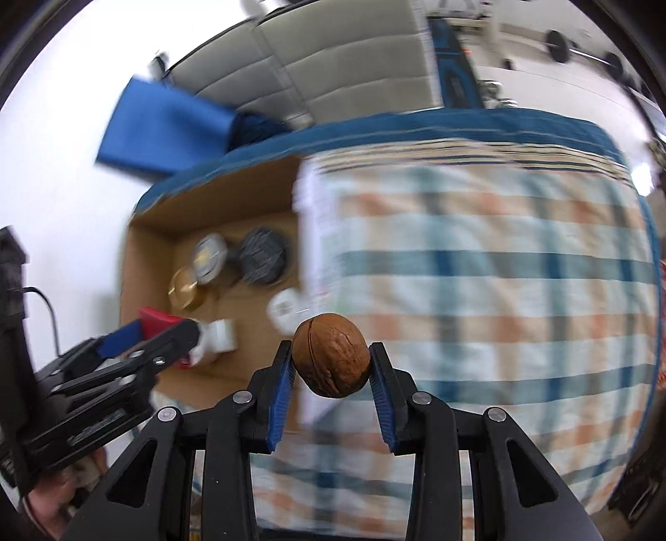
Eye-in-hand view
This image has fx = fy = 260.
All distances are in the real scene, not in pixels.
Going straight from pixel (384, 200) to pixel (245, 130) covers 67.8 cm.
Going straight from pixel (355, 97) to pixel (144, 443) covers 79.6 cm.
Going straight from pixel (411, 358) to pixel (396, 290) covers 7.8 cm.
